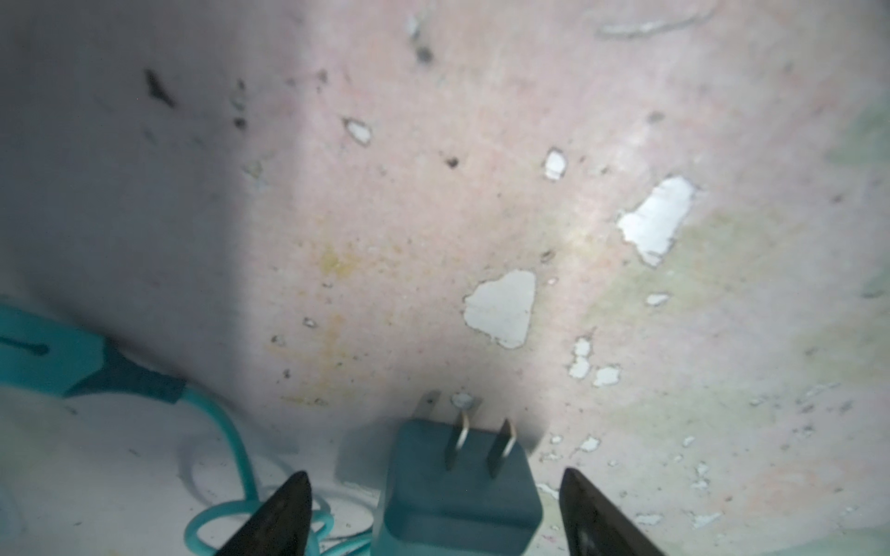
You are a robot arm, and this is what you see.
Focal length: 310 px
> How far is the mint-teal plug located at (457, 496) from the end effector fingertips?
21 millimetres
